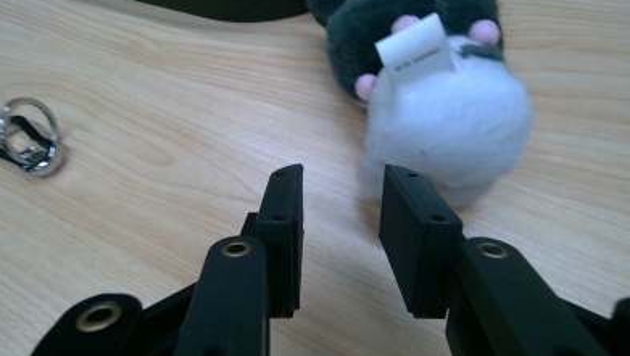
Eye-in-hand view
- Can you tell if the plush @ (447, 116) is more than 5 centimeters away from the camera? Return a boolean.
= True
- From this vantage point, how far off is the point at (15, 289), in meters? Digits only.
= 0.135
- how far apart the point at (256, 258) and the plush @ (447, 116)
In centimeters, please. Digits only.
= 6.7
